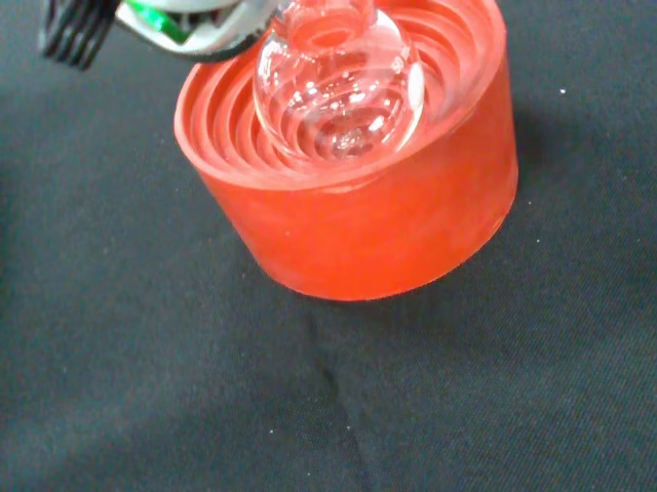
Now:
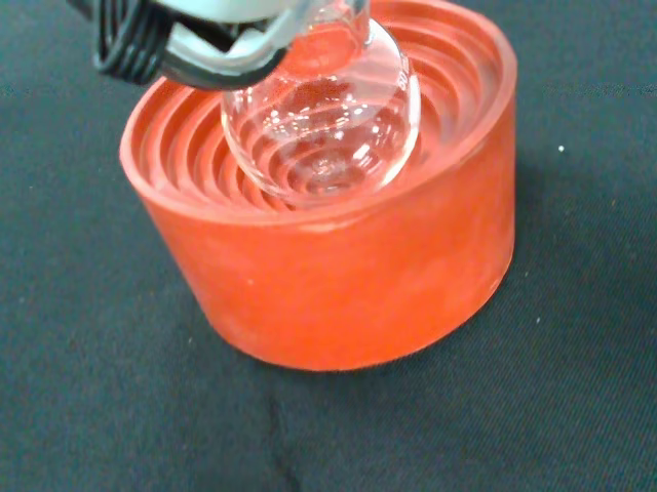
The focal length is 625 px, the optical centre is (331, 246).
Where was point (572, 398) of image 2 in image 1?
[561, 301]
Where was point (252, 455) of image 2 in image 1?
[296, 359]
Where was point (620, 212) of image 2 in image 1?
[614, 144]
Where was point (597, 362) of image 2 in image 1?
[585, 271]
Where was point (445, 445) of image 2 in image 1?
[453, 343]
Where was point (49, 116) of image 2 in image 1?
[116, 98]
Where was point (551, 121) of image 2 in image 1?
[557, 67]
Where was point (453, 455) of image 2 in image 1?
[459, 351]
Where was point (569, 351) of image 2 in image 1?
[561, 263]
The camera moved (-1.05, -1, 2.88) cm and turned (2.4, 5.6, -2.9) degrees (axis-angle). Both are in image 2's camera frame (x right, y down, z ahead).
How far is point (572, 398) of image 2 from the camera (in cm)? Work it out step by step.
Same point in image 1: (561, 301)
Lens distortion: small
With the camera's turn undone = (561, 301) rotated by (-2.4, -5.6, 2.9) degrees = (491, 335)
Disparity in x = 491 − 572 = -81 px
Pixels from centre = 491 − 331 = 160 px
Depth = (focal length × move right − pixels from centre × move ahead) ÷ disparity = (625 × (-1.05) − 160 × 2.88) ÷ (-81) = (-656.25 − 460.8) ÷ (-81) = -1117.05 ÷ (-81) = 13.8 cm
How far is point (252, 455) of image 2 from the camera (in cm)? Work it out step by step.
Same point in image 1: (296, 359)
Lens distortion: small
With the camera's turn undone = (296, 359) rotated by (-2.4, -5.6, 2.9) degrees = (227, 384)
Disparity in y = 384 − 455 = -71 px
Pixels from centre = 384 − 246 = 138 px
Depth = (focal length × move down − pixels from centre × move ahead) ÷ disparity = (625 × (-1) − 138 × 2.88) ÷ (-71) = (-625 − 397.44) ÷ (-71) = -1022.44 ÷ (-71) = 14.4 cm
